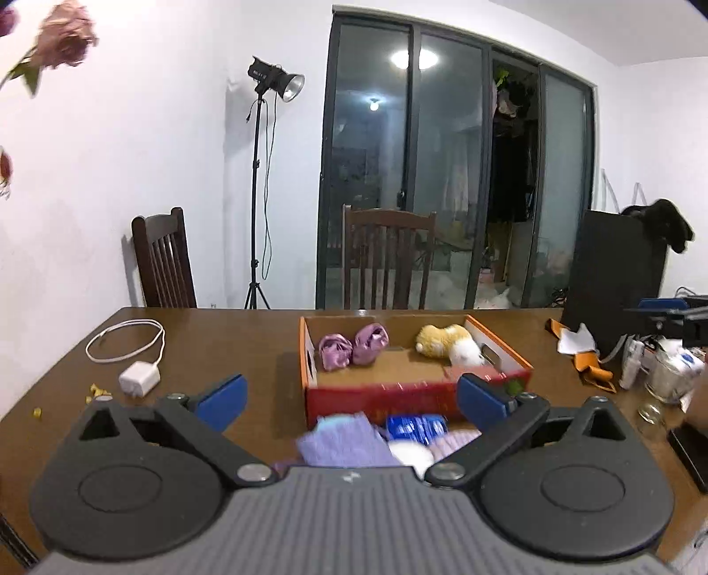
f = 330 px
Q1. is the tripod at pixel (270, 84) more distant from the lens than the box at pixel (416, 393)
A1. Yes.

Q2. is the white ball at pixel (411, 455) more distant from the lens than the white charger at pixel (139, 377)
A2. No.

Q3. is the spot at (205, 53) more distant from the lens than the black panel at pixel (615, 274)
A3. Yes.

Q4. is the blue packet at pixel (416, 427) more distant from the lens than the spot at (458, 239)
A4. No.

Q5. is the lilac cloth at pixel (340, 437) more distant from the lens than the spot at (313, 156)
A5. No.

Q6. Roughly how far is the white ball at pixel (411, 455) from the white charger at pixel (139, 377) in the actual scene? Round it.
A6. Roughly 39cm in a straight line.

